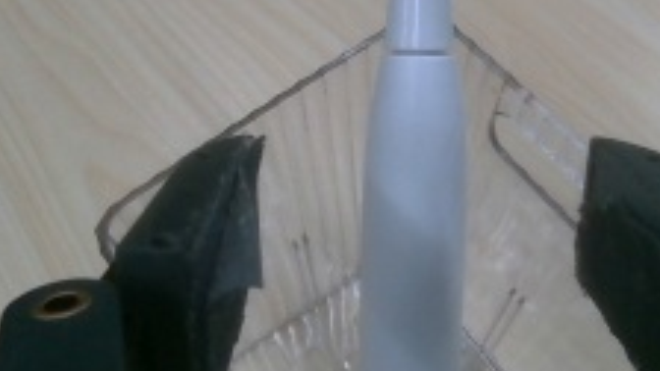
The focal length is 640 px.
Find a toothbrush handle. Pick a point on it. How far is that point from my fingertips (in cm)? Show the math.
Where the fingertips would meet: pixel (411, 187), depth ~ 11.2 cm
Toothbrush handle: pixel (411, 213), depth ~ 13.9 cm
Ahead = object depth - fingertip depth = 13.9 - 11.2 = 2.7 cm
Right of the fingertips ~ 0.2 cm
Down from the fingertips ~ 0.8 cm
Total distance = sqrt(ahead**2 + right**2 + down**2) = sqrt(2.7**2 + 0.2**2 + 0.8**2) = 2.8 cm
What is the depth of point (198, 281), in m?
0.072
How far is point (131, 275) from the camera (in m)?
0.069
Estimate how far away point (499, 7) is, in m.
0.319
